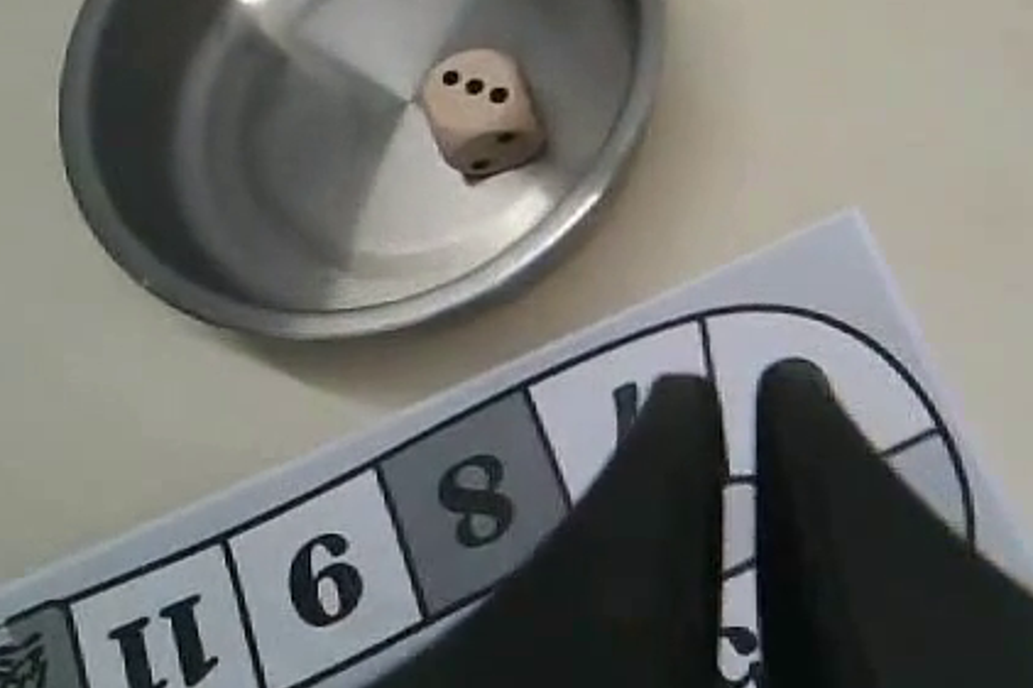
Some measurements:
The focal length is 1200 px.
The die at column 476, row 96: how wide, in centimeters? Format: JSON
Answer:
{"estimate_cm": 3.1}
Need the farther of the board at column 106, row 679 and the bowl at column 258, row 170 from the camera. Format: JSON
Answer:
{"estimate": "bowl"}
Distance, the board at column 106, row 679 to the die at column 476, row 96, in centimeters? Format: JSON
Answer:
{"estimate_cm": 19.0}
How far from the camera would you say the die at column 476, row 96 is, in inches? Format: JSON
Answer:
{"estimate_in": 13.9}
